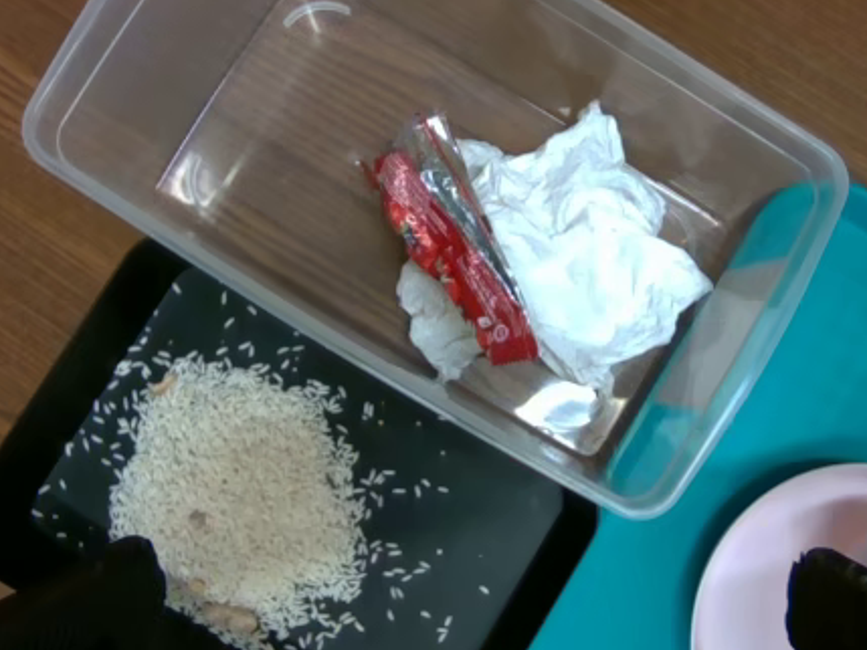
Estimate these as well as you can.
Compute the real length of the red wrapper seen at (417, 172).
Approx. 4.9 inches
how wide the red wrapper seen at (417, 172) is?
Approx. 1.6 inches
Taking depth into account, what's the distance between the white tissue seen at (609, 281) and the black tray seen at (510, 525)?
Approx. 5.7 inches
